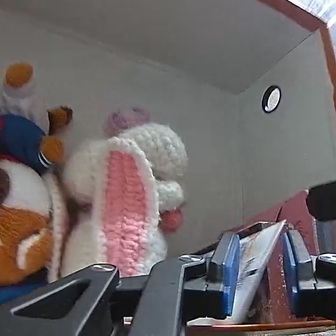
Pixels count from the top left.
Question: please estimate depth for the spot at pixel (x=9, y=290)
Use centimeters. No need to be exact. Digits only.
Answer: 15

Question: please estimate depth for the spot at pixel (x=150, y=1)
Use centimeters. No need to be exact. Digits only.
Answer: 24

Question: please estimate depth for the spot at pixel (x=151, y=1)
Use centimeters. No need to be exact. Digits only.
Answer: 24

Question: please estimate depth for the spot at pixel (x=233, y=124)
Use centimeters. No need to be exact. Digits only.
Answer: 30

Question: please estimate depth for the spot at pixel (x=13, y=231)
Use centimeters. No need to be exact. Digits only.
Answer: 16

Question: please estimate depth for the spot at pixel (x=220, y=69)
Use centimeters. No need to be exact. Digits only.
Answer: 29

